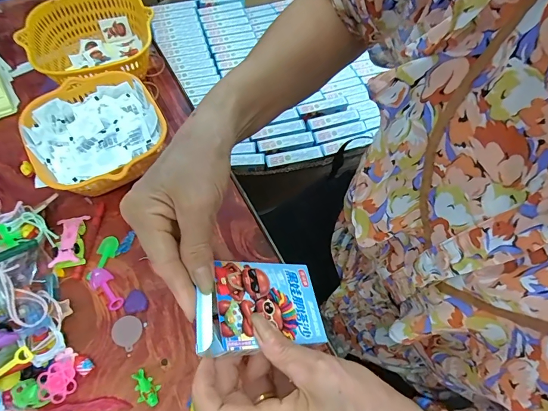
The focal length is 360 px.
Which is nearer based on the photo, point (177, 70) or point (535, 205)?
point (535, 205)

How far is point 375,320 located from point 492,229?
21.6cm

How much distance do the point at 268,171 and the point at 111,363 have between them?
33.6 cm

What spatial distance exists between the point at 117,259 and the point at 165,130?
14.5 centimetres

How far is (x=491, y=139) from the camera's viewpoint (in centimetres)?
19.0

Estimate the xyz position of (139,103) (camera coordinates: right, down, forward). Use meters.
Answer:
(-0.160, -0.121, 0.428)

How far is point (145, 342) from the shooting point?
34.4 cm

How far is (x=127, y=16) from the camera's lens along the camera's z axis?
1.679 ft

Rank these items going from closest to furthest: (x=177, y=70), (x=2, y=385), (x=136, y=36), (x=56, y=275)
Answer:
(x=2, y=385) < (x=56, y=275) < (x=136, y=36) < (x=177, y=70)

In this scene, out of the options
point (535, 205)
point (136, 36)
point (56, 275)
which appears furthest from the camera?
point (136, 36)

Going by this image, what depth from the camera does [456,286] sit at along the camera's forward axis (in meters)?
0.23

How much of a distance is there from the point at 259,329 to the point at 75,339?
8.21 inches

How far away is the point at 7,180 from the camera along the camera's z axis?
421mm

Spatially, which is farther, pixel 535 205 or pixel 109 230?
pixel 109 230

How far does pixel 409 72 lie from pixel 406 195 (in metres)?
0.08

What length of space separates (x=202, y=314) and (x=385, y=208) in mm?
147

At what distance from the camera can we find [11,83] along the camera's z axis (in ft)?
1.61

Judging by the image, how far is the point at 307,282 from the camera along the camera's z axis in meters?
0.30

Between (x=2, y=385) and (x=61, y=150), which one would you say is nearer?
(x=2, y=385)

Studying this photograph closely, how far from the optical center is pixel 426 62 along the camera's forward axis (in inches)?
8.07

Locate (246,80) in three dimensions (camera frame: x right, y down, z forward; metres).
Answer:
(-0.021, -0.096, 0.276)

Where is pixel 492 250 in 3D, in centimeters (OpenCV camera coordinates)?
(12.2, 2.5, 20.2)

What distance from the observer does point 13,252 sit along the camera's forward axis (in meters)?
0.35
